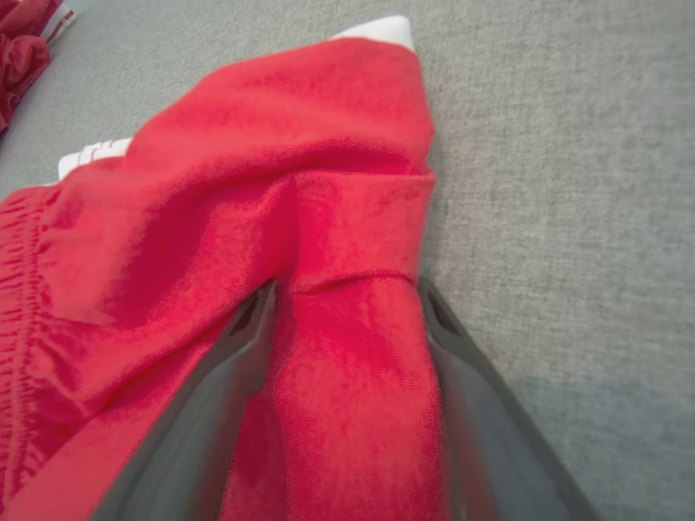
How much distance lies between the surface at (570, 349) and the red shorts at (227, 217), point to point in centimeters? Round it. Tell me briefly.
Straight line: 9 cm.
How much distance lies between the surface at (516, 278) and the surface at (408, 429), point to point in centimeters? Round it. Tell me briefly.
Straight line: 4 cm.
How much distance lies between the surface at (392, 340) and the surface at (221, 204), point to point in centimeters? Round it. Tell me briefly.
Straight line: 6 cm.
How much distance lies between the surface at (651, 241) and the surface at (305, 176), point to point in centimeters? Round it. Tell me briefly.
Straight line: 8 cm.
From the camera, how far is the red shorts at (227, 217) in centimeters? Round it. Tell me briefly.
10 cm from the camera.
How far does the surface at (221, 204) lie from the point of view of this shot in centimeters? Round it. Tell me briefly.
Around 10 cm.
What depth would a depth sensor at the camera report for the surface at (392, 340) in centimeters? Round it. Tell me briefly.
About 8 cm from the camera.
